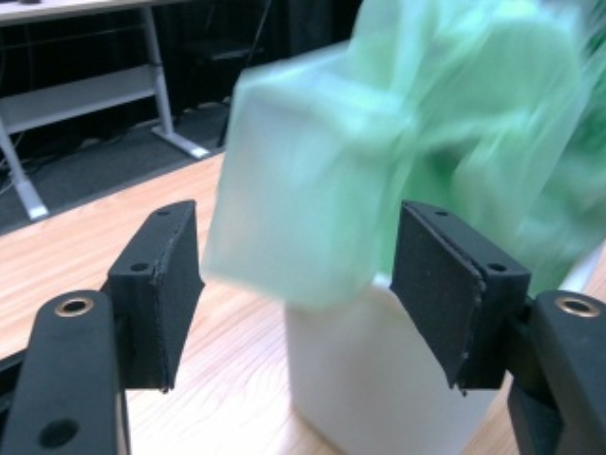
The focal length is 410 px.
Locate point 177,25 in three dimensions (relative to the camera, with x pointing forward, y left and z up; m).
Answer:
(2.092, 0.660, 1.056)

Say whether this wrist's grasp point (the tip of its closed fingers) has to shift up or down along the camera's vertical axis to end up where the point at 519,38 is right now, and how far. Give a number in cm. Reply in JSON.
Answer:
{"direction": "up", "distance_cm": 6.5}

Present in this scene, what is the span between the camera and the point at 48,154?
1.930m

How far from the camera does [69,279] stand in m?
0.362

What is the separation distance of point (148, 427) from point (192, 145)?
191.5cm

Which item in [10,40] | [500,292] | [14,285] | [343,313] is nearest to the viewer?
[500,292]

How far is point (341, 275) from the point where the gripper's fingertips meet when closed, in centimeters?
4.6

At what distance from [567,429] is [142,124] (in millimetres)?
2475

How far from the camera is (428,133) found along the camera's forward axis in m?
0.136

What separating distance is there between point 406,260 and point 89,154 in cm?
222.6

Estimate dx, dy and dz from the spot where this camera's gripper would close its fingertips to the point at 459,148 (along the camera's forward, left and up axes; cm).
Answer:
(1.9, -4.9, 3.2)

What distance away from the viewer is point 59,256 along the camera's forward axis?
386 millimetres

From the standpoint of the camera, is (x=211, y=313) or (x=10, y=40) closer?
(x=211, y=313)

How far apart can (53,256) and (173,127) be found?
2023 mm

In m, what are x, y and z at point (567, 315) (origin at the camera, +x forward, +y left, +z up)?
(0.068, -0.041, -0.014)

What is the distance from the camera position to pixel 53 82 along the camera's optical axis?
1.767 meters

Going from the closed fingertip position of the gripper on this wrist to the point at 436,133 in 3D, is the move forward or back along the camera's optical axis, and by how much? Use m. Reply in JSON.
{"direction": "forward", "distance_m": 0.020}

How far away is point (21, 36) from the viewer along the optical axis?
1606 millimetres

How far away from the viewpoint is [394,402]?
0.195m

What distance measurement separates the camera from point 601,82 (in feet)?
0.444

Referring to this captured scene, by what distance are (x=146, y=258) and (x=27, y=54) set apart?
208.5cm

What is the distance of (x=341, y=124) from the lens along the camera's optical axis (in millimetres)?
135

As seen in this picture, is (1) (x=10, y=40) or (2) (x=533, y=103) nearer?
(2) (x=533, y=103)

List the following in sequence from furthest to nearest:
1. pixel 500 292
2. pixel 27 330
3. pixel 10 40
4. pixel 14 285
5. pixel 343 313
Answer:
pixel 10 40
pixel 14 285
pixel 27 330
pixel 343 313
pixel 500 292

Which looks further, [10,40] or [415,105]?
[10,40]

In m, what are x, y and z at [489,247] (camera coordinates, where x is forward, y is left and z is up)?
(0.085, -0.037, -0.004)

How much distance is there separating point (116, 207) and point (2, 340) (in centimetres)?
19.6
